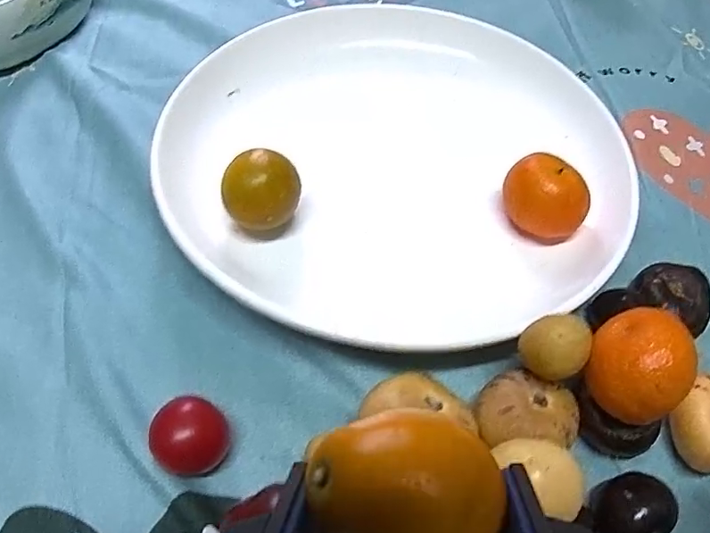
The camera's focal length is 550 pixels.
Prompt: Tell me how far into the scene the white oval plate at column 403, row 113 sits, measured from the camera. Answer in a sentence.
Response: The distance from the camera to the white oval plate at column 403, row 113 comes out to 0.308 m.

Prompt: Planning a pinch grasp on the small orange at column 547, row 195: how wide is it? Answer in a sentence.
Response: The width of the small orange at column 547, row 195 is 0.043 m.

